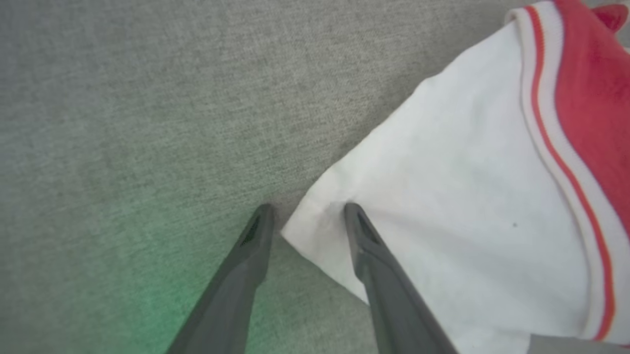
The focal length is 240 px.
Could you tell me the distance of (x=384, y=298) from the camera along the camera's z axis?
6.7 cm

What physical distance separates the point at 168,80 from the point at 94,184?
47 mm

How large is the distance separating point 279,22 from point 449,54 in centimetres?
7.9

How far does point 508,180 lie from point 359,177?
7.9 cm

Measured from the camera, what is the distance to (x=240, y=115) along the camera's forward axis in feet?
0.308

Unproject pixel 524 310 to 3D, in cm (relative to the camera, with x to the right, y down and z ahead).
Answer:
(10.7, 6.8, 12.0)

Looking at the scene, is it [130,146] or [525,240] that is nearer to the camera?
[130,146]

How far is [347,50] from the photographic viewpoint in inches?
4.01

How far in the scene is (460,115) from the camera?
0.370 ft

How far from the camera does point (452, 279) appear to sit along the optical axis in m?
0.115

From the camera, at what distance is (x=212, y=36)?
0.093 metres

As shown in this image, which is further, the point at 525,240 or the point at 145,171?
the point at 525,240

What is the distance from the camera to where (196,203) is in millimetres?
91

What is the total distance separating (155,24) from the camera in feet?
0.292

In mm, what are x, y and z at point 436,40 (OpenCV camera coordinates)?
(56, -63, 109)

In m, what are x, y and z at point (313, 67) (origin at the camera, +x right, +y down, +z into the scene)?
(-0.001, -0.045, 0.099)

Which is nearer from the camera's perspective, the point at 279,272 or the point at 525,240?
the point at 279,272

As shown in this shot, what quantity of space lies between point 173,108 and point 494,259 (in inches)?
6.28

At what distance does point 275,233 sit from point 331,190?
0.094ft

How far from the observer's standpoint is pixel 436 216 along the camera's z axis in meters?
0.113

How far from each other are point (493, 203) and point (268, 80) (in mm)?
121
